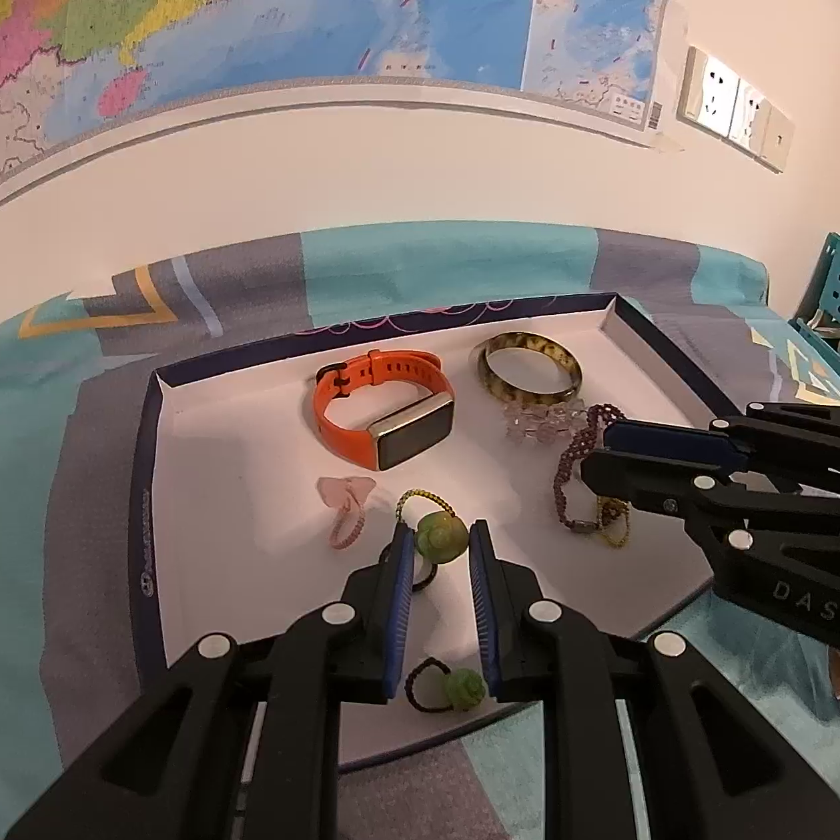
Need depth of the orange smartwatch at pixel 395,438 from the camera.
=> 16.9 cm
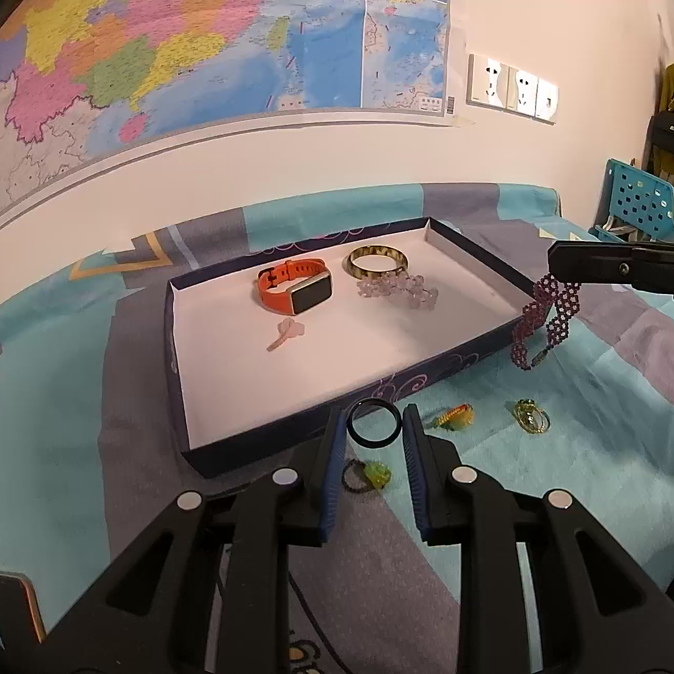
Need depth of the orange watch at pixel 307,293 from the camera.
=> 25.3 cm
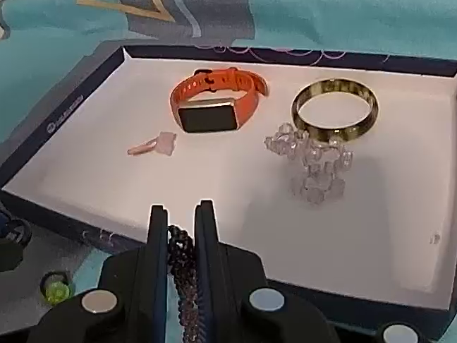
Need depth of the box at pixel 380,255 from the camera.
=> 19.8 cm
